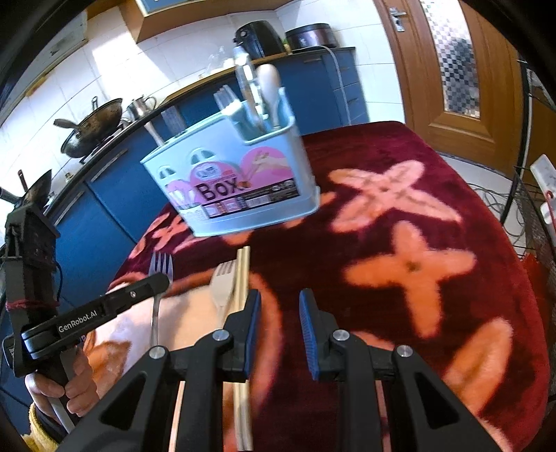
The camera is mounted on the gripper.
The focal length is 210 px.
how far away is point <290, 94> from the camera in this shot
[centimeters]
around 82 cm
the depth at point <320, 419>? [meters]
around 0.09 m
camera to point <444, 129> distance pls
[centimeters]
around 92 cm
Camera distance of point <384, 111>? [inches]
around 46 in
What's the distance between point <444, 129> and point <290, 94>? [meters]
around 1.03 m
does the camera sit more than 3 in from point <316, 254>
yes
